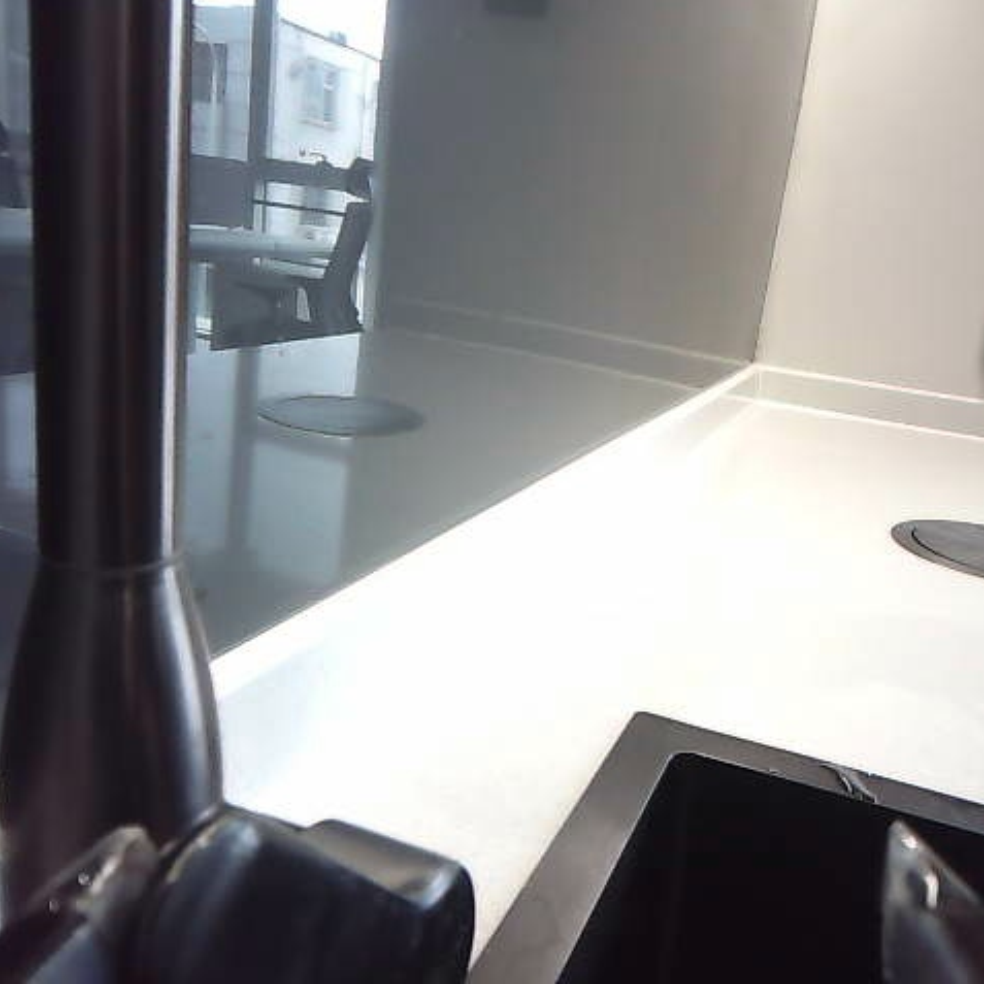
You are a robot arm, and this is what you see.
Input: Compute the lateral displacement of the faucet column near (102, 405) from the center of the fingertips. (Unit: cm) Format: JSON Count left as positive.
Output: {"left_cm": 7.7}
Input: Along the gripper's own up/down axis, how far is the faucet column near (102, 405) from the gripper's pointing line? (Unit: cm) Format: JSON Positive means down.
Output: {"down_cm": -1.4}
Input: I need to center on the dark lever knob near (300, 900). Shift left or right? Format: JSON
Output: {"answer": "left"}
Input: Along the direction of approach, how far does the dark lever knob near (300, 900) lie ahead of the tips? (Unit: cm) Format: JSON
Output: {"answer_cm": 1.4}
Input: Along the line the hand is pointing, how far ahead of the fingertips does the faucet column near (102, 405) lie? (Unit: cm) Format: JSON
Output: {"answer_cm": 8.2}
